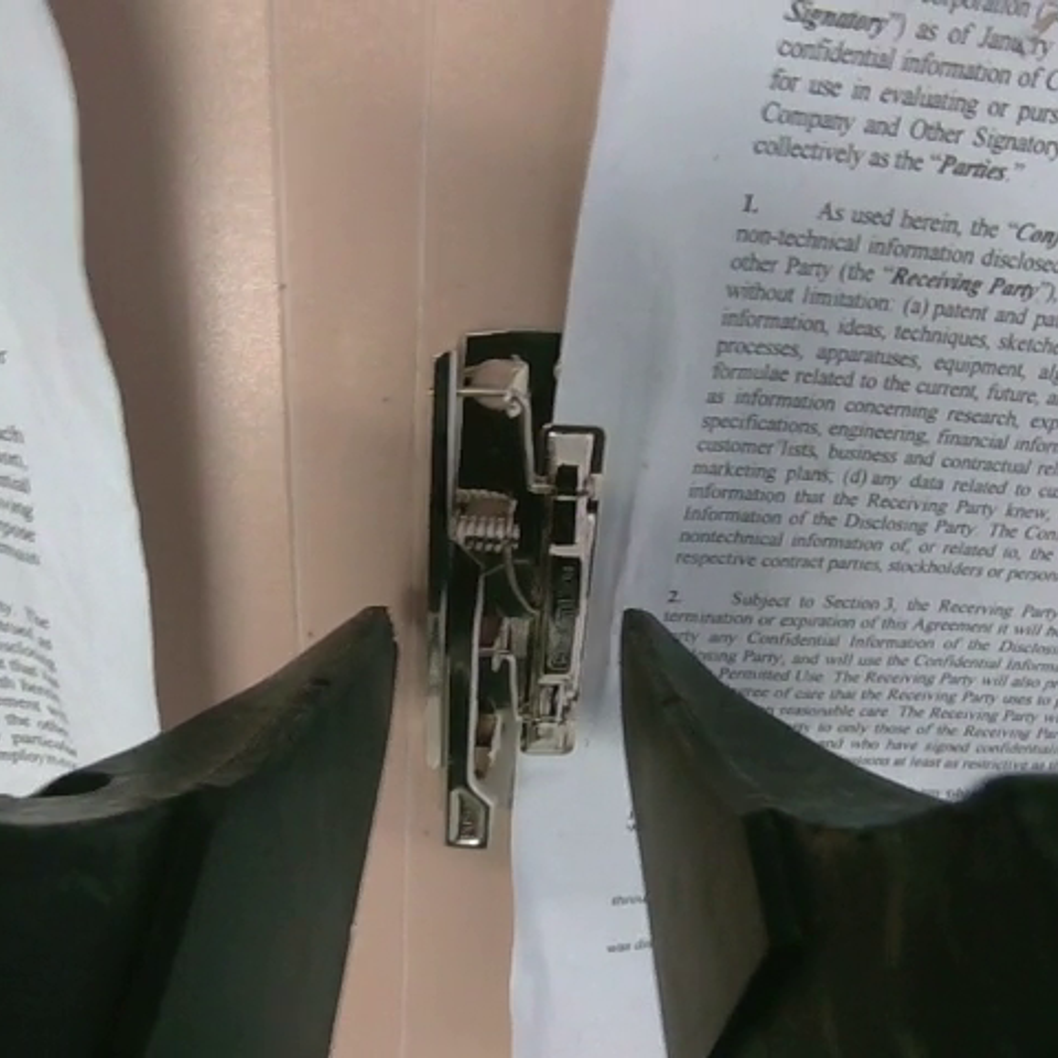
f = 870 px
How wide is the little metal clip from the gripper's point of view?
Something like 28mm.
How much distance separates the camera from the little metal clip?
149mm.
